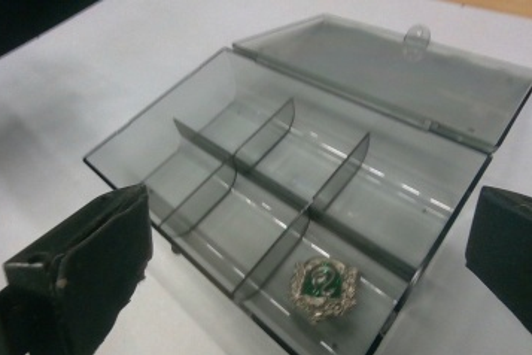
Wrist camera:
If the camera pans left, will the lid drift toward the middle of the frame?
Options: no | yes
no
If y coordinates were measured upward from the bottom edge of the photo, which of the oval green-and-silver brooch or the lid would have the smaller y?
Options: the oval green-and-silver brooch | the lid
the oval green-and-silver brooch
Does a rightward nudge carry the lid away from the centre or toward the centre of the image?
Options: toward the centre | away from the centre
away from the centre
